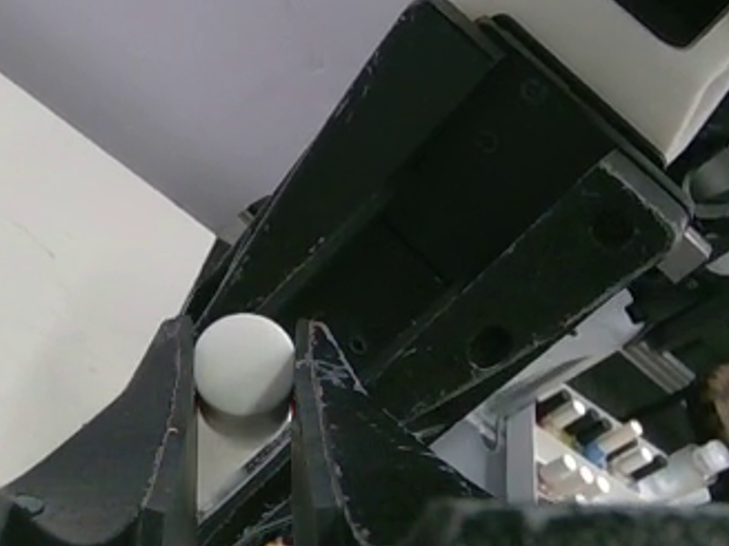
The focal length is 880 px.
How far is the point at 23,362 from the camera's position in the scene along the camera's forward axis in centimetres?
57.2

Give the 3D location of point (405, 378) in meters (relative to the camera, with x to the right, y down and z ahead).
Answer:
(0.008, 0.021, 0.179)

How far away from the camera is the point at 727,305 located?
53.8 cm

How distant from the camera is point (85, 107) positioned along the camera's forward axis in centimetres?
77.9

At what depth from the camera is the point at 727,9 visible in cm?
16.8

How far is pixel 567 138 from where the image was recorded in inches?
7.28

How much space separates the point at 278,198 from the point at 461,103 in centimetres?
4.2

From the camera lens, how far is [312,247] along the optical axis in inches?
7.19

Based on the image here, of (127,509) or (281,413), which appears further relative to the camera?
(281,413)

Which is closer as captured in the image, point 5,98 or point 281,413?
point 281,413

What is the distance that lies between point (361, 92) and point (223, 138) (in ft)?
2.035

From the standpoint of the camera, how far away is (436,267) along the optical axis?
20.0cm

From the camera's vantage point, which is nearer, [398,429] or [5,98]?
[398,429]

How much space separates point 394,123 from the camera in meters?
0.182

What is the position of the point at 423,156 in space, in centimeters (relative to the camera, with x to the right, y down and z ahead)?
(1.2, -2.5, 19.1)

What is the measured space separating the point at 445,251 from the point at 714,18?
0.070 meters

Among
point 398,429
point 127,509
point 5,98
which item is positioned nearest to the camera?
point 127,509

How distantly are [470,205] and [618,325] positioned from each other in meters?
0.369

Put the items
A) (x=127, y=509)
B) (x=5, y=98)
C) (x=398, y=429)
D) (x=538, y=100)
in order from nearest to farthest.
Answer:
(x=127, y=509) < (x=398, y=429) < (x=538, y=100) < (x=5, y=98)

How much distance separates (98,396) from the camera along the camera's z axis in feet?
1.965

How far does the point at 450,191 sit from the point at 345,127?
28 mm

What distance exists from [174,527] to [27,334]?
0.553 metres

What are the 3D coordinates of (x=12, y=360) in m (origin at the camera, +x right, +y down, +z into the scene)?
(-0.237, 0.060, 0.567)
